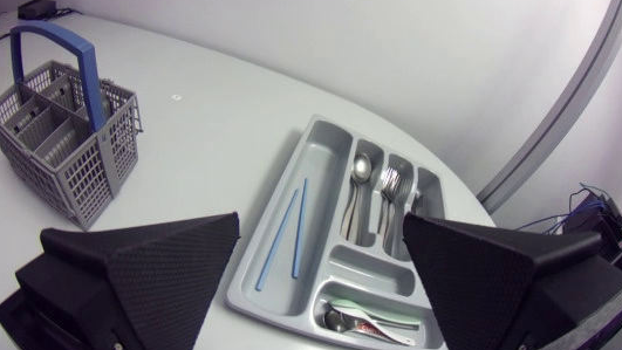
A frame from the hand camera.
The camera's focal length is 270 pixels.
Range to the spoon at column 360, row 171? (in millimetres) 470
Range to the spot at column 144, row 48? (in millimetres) 547
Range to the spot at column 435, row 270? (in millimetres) 76
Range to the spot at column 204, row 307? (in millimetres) 77
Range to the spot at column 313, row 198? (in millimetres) 418
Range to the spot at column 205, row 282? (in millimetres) 77
